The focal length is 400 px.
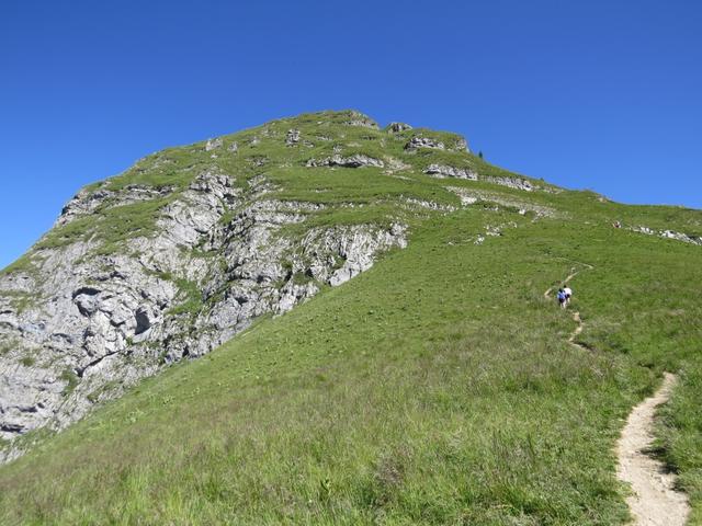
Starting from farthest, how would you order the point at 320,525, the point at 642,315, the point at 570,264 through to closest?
the point at 570,264
the point at 642,315
the point at 320,525

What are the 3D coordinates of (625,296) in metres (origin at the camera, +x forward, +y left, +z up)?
(25.55, -17.41, -2.12)

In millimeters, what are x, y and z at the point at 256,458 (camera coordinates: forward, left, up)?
(9617, 2263, -4670)

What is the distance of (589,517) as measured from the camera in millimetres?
6152

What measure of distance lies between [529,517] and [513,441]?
246cm

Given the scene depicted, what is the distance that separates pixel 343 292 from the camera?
4666 cm

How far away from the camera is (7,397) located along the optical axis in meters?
77.9

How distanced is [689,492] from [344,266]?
52.9 meters

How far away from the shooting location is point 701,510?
20.8 ft

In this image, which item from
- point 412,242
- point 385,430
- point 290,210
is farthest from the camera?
point 290,210

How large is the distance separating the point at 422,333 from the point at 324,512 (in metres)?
20.1

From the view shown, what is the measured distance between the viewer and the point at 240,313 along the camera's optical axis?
62.9m

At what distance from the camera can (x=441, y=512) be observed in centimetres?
634

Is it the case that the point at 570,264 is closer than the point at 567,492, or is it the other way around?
the point at 567,492

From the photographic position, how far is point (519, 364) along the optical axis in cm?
1554

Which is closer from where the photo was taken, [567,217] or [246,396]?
[246,396]

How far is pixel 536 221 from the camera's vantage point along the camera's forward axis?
61.5 m

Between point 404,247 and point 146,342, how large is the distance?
52.9 m

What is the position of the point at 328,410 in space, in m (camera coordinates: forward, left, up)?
(13.87, 0.77, -5.07)

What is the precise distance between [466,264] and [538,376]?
30.0 m

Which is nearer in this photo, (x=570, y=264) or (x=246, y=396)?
(x=246, y=396)

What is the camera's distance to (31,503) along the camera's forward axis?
8.97 m

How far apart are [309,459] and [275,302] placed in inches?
2071
